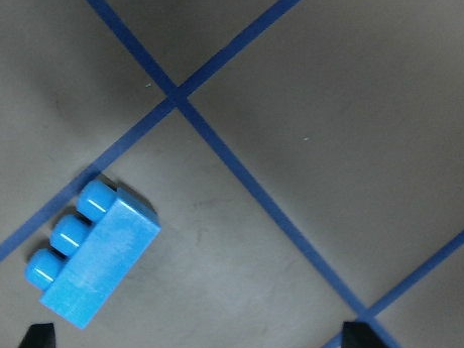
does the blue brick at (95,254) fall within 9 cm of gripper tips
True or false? false
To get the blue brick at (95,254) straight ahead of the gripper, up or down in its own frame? down
